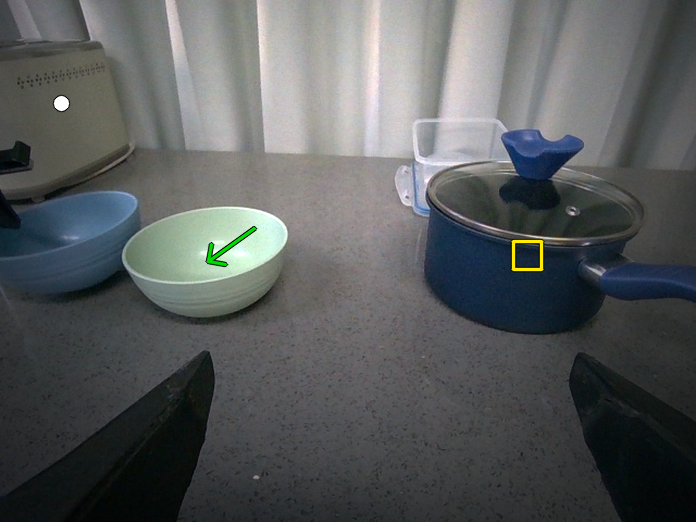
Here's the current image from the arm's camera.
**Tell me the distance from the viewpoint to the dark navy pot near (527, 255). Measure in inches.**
About 12.1 inches.

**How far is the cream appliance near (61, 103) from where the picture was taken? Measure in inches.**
About 23.8 inches.

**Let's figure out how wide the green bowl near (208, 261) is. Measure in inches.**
About 4.9 inches.

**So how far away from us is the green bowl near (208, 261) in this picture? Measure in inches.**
About 16.7 inches.

